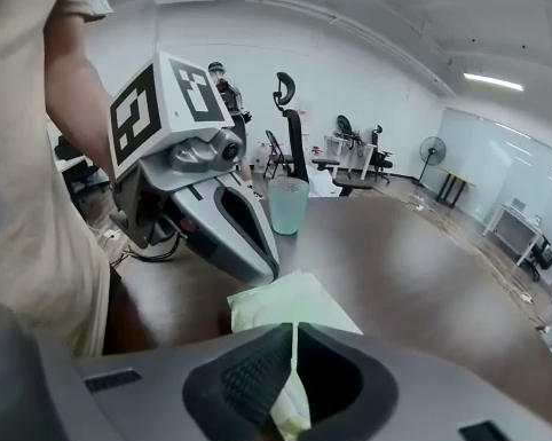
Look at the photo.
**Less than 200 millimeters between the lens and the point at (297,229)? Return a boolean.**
false

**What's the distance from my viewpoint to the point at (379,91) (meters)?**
2.882

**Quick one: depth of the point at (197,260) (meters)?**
0.281

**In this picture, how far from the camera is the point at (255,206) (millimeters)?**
181

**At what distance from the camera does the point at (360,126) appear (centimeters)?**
325.3

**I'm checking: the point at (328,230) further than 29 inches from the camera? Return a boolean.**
false

